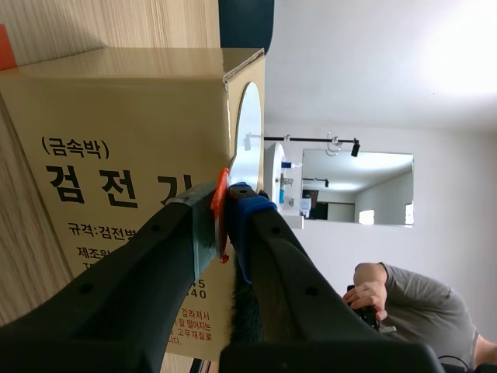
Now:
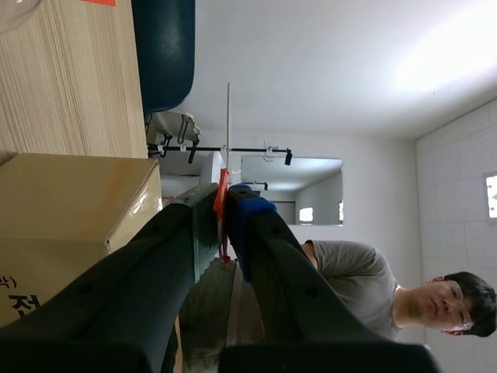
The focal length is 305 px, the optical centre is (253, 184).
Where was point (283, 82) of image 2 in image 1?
[353, 69]
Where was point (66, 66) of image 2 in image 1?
out of view
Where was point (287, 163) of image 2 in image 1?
[354, 155]
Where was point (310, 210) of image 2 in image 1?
[371, 212]
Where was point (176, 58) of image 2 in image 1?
[258, 11]
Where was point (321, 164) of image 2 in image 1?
[389, 160]
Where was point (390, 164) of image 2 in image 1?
[470, 163]
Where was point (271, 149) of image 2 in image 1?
[337, 139]
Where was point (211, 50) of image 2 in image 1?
[280, 35]
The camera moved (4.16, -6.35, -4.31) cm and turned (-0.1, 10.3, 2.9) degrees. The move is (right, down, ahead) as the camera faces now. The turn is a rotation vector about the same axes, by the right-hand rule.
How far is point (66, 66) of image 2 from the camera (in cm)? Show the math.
Match in image 1: out of view, so can't triangulate
Estimated depth: about 27.8 cm
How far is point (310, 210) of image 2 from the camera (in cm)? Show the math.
Match in image 1: (371, 212)
Lens distortion: small
Without the rotation = (371, 212) rotated by (0.1, -10.3, -2.9) degrees = (313, 206)
Parallax in y = 206 - 210 = -4 px, too small to triangulate
Estimated depth: about 314.4 cm
